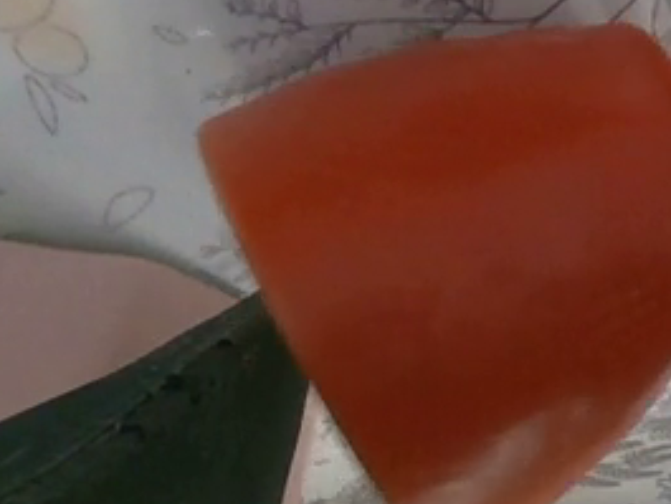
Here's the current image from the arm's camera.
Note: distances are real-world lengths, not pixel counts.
pixel x=578, y=206 to pixel x=644, y=198 straight line = 0.3 inches
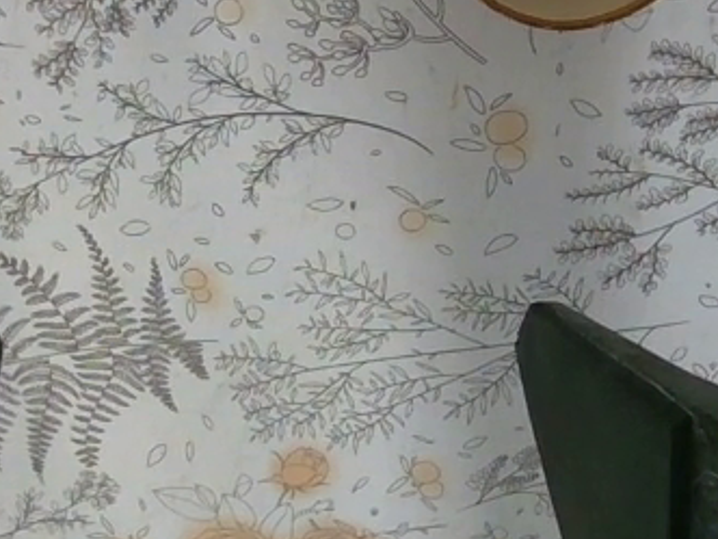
pixel x=208, y=373 to pixel x=479, y=163 straight line = 4.8 inches
